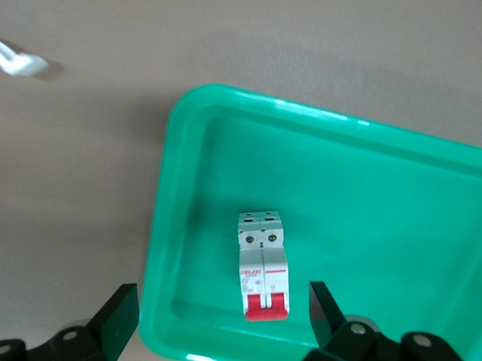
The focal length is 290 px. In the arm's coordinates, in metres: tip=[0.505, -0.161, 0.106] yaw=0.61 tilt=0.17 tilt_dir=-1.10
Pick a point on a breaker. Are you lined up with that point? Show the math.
Breaker: pixel (263, 275)
Spot straight below the gripper: (232, 213)
Error right in the picture ~ 0.024 m
Error up in the picture ~ -0.023 m
Picture right, in the arm's axes = (cos(yaw), sin(yaw)) = (cos(0.61), sin(0.61)) = (0.820, 0.573)
Picture up, in the arm's axes = (-sin(yaw), cos(yaw)) = (-0.573, 0.820)
Move = error right * picture right + error up * picture up = 0.024 * (0.820, 0.573) + (-0.023) * (-0.573, 0.820) = (0.033, -0.005) m
Goal = tip + move = (0.505, -0.161) + (0.033, -0.005) = (0.538, -0.166) m
Length of the move = sqrt(0.033**2 + (-0.005)**2) = 0.033 m
Lined up (within 0.02 m)? 0.033 >= 0.02, so no
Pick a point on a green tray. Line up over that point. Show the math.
Green tray: pixel (391, 226)
Spot straight below the gripper: (232, 213)
Error right in the picture ~ 0.146 m
Error up in the picture ~ -0.013 m
Picture right, in the arm's axes = (cos(yaw), sin(yaw)) = (cos(0.61), sin(0.61)) = (0.820, 0.573)
Picture up, in the arm's axes = (-sin(yaw), cos(yaw)) = (-0.573, 0.820)
Move = error right * picture right + error up * picture up = 0.146 * (0.820, 0.573) + (-0.013) * (-0.573, 0.820) = (0.127, 0.073) m
Goal = tip + move = (0.505, -0.161) + (0.127, 0.073) = (0.632, -0.088) m
Length of the move = sqrt(0.127**2 + 0.073**2) = 0.146 m
Lined up before the move (within 0.02 m)? 0.146 >= 0.02, so no
